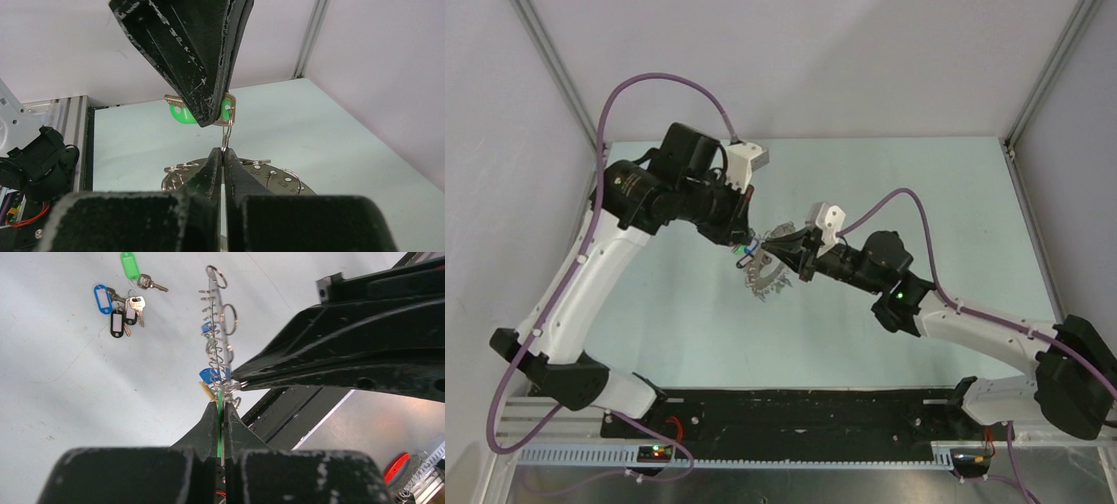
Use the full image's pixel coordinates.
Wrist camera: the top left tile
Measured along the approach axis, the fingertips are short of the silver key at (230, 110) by 2.0 centimeters.
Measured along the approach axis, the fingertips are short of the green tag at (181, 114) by 2.5 centimeters.
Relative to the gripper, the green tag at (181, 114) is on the left.
